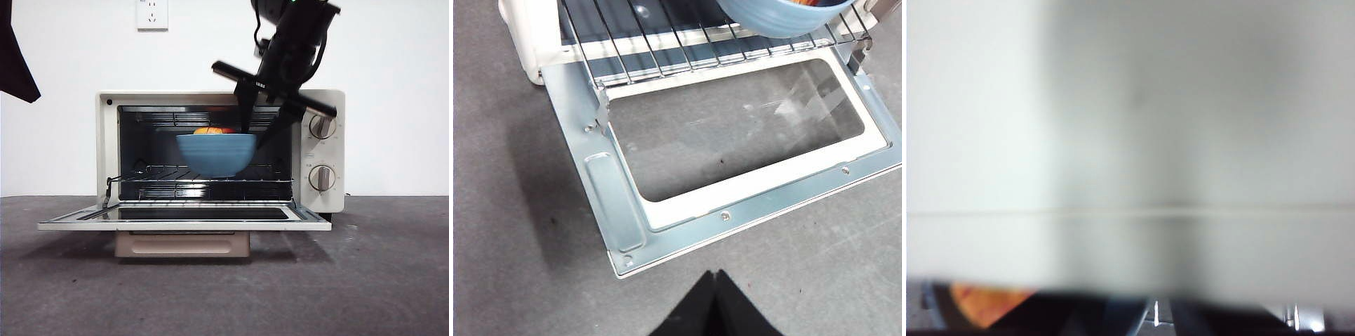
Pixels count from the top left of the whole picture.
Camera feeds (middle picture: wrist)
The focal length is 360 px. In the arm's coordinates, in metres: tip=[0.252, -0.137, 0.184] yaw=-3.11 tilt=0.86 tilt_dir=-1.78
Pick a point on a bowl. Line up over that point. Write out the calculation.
Bowl: at (781, 17)
Spot straight below the gripper: (658, 332)
Gap right in the picture ~ 0.059 m
Gap up in the picture ~ 0.198 m
Picture right, in the arm's axes = (cos(yaw), sin(yaw)) = (cos(-3.11), sin(-3.11)) = (-1.000, -0.032)
Picture up, in the arm's axes = (-sin(yaw), cos(yaw)) = (0.032, -1.000)
Move = gap right * picture right + gap up * picture up = 0.059 * (-1.000, -0.032) + 0.198 * (0.032, -1.000) = (-0.053, -0.200) m
New position = tip + move = (0.252, -0.137) + (-0.053, -0.200) = (0.199, -0.337) m
Length of the move = sqrt((-0.053)**2 + (-0.200)**2) = 0.207 m
Already lined up (within 0.02 m)? 0.207 >= 0.02, so no
